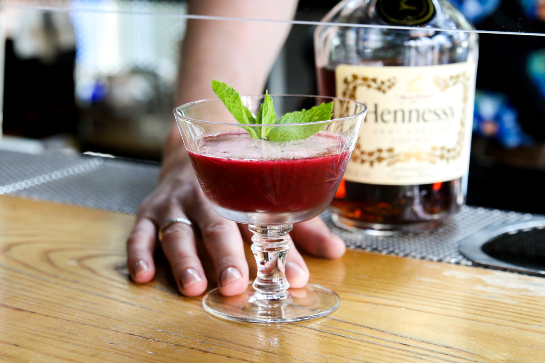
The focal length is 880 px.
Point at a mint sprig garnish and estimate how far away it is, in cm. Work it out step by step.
Pixel: (270, 116)
Edge pixels: (212, 88), (322, 128)
Size in pixels = sqrt((322 - 212)^2 + (128 - 88)^2) = 117 px
Actual size ≈ 6.1 cm
Depth = focal length * actual size / size in pixels = 880 * 6.1 / 117 = 45.9 cm
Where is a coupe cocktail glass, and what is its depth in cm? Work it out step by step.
Pixel: (269, 193)
Edge pixels: (262, 97), (274, 322)
Size in pixels = sqrt((274 - 262)^2 + (322 - 97)^2) = 225 px
Actual size ≈ 11.4 cm
Depth = focal length * actual size / size in pixels = 880 * 11.4 / 225 = 44.6 cm
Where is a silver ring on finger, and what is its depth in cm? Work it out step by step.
Pixel: (172, 223)
Edge pixels: (157, 233), (186, 218)
Size in pixels = sqrt((186 - 157)^2 + (233 - 218)^2) = 33 px
Actual size ≈ 1.9 cm
Depth = focal length * actual size / size in pixels = 880 * 1.9 / 33 = 50.7 cm
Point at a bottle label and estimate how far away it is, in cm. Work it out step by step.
Pixel: (410, 122)
Edge pixels: (360, 131), (472, 110)
Size in pixels = sqrt((472 - 360)^2 + (131 - 110)^2) = 114 px
Actual size ≈ 7.1 cm
Depth = focal length * actual size / size in pixels = 880 * 7.1 / 114 = 54.8 cm
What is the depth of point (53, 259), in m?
0.523
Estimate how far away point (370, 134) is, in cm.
55.3
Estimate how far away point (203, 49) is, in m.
0.634
